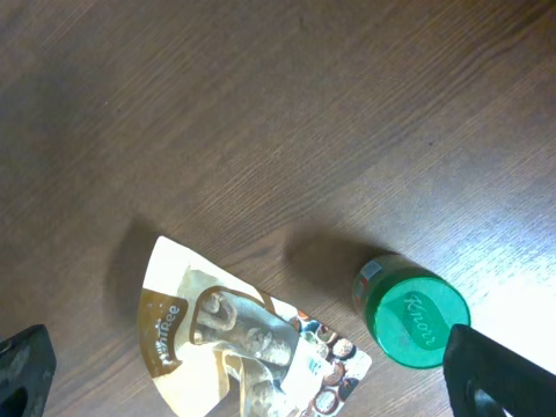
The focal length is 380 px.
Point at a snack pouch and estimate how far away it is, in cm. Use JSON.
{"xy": [218, 330], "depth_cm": 31.3}
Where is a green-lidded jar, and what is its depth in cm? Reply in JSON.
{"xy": [411, 306], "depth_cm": 25.4}
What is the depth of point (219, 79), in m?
0.337
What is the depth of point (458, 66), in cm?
32.0
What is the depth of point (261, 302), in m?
0.341
